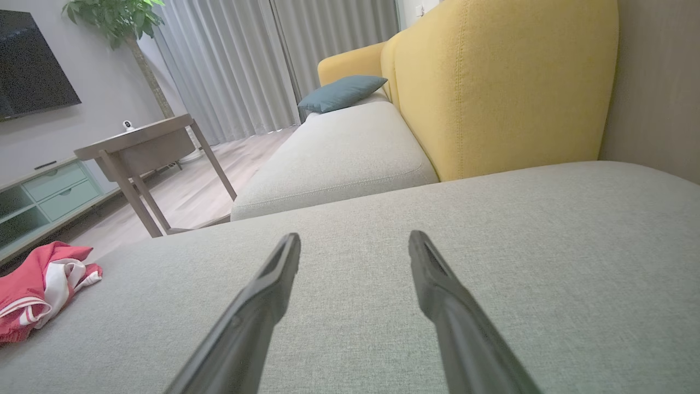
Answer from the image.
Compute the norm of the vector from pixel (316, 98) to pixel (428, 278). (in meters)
Around 1.838 meters.

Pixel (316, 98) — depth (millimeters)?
Somewhere near 1726 millimeters.

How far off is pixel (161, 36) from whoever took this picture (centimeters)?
Approximately 330.7 centimeters.

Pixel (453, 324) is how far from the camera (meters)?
I'd estimate 0.072 meters.

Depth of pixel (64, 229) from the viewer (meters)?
That's 2.127 meters.

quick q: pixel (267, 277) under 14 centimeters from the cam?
yes

